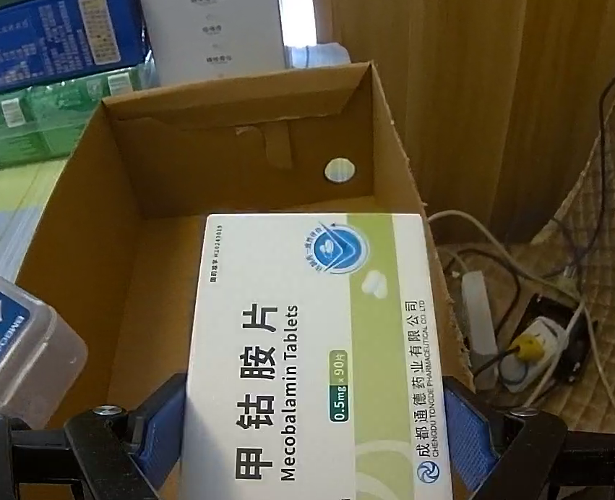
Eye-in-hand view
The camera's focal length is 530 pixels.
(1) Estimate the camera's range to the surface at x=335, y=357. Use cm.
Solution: 13.0 cm.
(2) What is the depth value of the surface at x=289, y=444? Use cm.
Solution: 11.9 cm.
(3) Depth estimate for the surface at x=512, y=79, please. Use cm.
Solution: 74.1 cm.
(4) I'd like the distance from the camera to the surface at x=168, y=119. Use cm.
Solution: 39.2 cm.
